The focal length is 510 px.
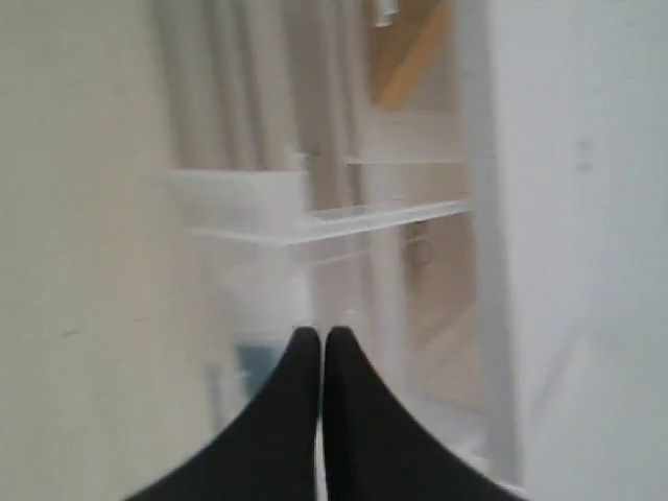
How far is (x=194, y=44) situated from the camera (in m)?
0.375

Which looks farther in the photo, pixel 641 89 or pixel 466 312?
pixel 641 89

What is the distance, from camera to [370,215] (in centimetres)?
31.7

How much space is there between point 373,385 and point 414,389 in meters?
0.262

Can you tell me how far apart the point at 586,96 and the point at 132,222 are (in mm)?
372

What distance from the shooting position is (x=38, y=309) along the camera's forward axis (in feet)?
0.966

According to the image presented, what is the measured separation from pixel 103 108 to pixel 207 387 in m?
0.216

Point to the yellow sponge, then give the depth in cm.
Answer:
[416, 57], 28.4 cm

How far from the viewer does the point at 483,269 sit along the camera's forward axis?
292 millimetres

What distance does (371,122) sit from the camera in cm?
30.7

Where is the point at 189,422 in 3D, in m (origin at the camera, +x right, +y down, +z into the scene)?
(-0.106, 0.143, 0.384)

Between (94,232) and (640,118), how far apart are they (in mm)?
421

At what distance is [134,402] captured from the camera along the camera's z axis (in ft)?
1.134

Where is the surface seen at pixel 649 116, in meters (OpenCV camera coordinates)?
(0.256, -0.091, 0.419)

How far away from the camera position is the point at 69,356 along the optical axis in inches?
12.17

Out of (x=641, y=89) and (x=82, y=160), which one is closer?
(x=82, y=160)

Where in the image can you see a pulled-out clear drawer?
(245, 209)

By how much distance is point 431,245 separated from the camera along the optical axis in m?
0.308
